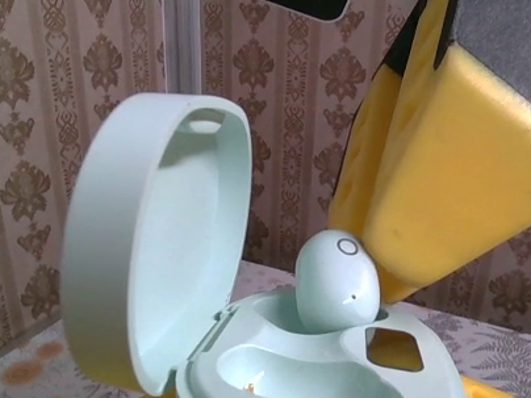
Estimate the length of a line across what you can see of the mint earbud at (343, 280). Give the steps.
Actual span ≈ 1.4 cm
Endpoints: (296, 280), (377, 280)
Span in the image = 377 − 296 = 81 px
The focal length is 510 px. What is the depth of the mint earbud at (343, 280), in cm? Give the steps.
Depth = focal length × actual span ÷ span in the image = 510 × 1.4 ÷ 81 = 8.8 cm
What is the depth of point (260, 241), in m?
0.871
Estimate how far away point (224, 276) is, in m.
0.101
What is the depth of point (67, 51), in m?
0.617
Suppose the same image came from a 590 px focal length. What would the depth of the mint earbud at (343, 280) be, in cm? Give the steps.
Depth = focal length × actual span ÷ span in the image = 590 × 1.4 ÷ 81 = 10.2 cm
